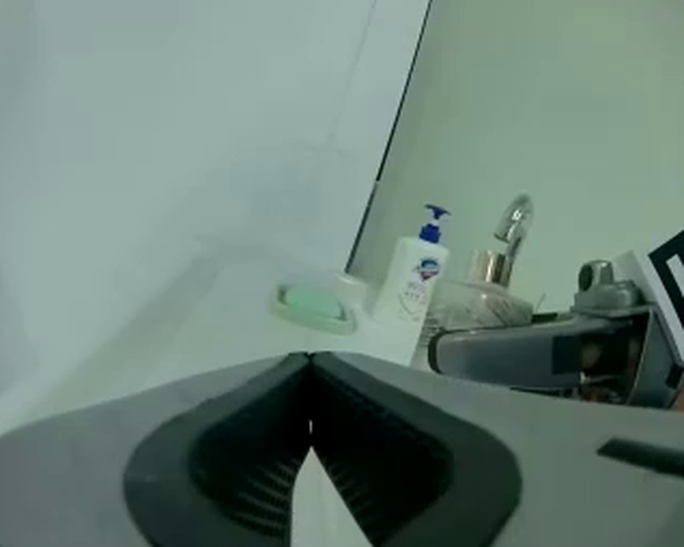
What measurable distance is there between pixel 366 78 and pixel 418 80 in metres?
0.228

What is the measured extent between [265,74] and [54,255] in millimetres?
577

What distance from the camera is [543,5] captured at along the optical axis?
2.007ft

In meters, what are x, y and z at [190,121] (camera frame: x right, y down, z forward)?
(-0.266, -0.260, 0.487)

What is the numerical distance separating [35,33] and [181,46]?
0.393 metres

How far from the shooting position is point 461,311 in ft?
0.642

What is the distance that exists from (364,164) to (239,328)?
0.330 meters

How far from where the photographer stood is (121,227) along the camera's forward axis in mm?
531

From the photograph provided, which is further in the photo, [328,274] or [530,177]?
[530,177]

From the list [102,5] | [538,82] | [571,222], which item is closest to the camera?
[102,5]

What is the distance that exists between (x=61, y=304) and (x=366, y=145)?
0.717 meters

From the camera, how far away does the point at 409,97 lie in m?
0.654

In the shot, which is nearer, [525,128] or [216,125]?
[216,125]

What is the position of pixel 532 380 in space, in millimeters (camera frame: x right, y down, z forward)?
(95, 56, 157)

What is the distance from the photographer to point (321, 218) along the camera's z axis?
1.809 feet

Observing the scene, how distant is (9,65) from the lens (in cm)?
40.4

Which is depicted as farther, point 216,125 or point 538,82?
point 538,82

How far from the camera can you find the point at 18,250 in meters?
0.528

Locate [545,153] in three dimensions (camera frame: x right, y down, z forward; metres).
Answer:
(0.517, -0.273, 0.718)

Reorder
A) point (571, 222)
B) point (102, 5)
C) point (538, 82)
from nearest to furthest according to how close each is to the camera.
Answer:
point (102, 5) → point (538, 82) → point (571, 222)

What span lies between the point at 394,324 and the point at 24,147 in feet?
2.694

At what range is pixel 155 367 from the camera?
11.49 inches

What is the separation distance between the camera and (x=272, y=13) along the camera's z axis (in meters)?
0.442
